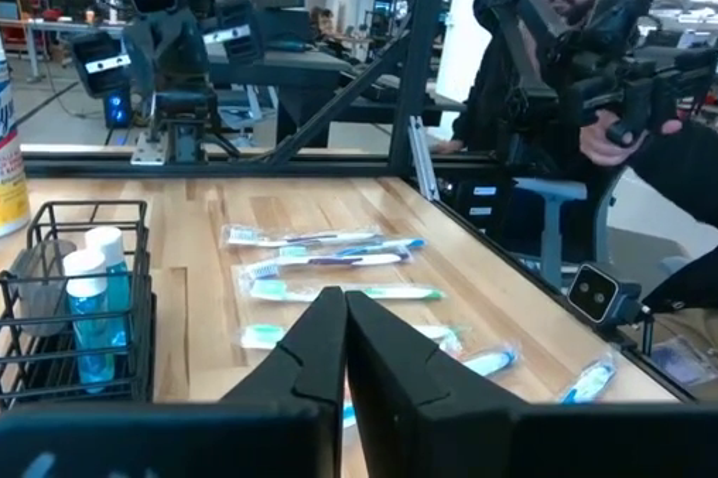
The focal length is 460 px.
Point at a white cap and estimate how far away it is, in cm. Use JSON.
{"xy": [105, 236], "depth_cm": 28.2}
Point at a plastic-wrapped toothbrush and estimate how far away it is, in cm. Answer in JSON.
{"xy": [591, 383], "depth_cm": 34.1}
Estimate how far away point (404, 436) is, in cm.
6.4
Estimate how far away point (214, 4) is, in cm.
46.3
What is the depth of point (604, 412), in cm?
3.5
